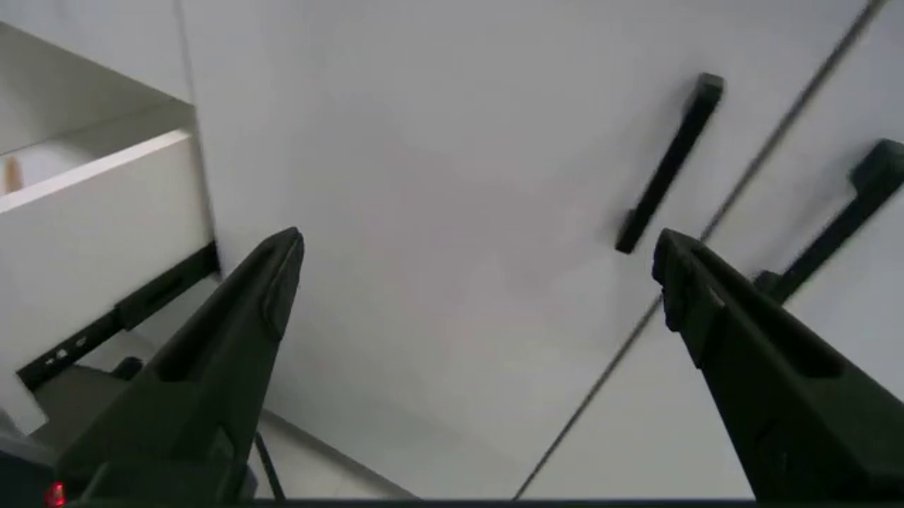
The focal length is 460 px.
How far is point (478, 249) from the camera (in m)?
0.335
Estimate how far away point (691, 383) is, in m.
0.326
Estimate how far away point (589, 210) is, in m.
0.283
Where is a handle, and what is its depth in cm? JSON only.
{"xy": [711, 83], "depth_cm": 21.1}
